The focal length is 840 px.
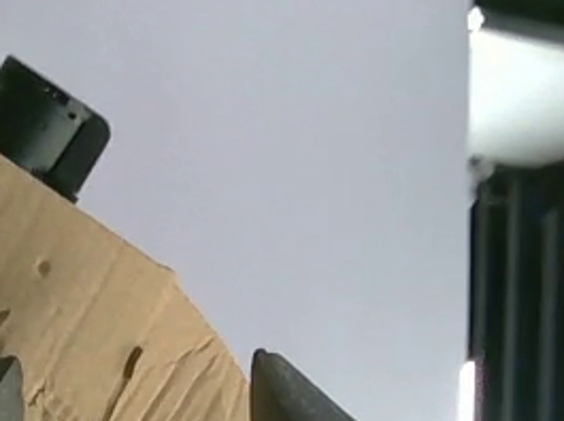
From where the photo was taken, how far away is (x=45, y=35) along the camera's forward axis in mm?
916

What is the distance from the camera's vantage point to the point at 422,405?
1061 millimetres

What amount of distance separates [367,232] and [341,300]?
0.092m

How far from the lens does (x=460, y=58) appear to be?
115.3 cm

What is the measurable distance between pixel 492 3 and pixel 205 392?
169.8 centimetres

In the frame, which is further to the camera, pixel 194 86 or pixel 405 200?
pixel 405 200

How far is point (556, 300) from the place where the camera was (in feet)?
9.812

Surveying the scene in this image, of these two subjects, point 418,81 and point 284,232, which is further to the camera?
point 418,81

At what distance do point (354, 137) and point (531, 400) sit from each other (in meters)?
2.302

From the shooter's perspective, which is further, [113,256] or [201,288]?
[201,288]

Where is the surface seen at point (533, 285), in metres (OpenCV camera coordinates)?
(0.877, 0.275, 3.137)

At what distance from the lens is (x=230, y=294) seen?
3.198ft

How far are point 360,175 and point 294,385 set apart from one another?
0.947 meters

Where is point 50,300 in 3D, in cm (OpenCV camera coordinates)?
(-4.3, 1.7, 14.9)

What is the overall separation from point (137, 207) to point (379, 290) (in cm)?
32.2

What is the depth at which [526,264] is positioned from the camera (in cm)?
313.0

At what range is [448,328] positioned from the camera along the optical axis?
3.577 ft

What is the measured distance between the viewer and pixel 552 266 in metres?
2.986

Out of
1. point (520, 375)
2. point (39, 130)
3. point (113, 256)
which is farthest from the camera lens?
point (520, 375)

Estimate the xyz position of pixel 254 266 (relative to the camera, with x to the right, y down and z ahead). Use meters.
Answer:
(-0.034, 0.067, 0.992)

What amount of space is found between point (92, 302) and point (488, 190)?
3123 mm

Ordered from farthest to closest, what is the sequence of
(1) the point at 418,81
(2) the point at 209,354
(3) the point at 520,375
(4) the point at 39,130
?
(3) the point at 520,375
(1) the point at 418,81
(4) the point at 39,130
(2) the point at 209,354

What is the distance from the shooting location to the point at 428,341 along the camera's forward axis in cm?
107.6
